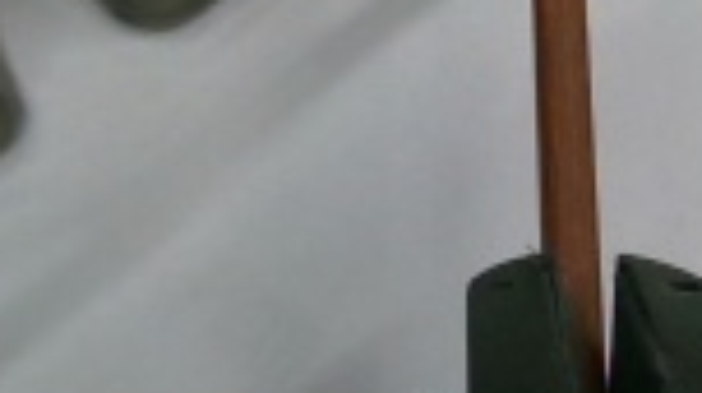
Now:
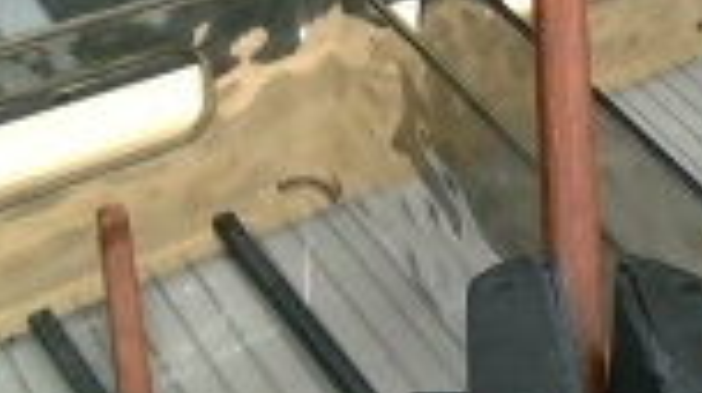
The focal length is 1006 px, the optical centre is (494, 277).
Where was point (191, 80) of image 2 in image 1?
out of view
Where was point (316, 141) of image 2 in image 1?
out of view
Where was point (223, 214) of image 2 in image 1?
out of view
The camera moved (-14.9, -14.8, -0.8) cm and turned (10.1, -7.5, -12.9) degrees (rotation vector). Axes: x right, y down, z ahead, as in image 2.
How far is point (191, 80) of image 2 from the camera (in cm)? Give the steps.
In image 1: out of view, so can't triangulate
Depth by eye ≈ 24.8 cm
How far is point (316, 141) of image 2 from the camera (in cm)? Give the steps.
In image 1: out of view, so can't triangulate
Depth by eye ≈ 28.2 cm
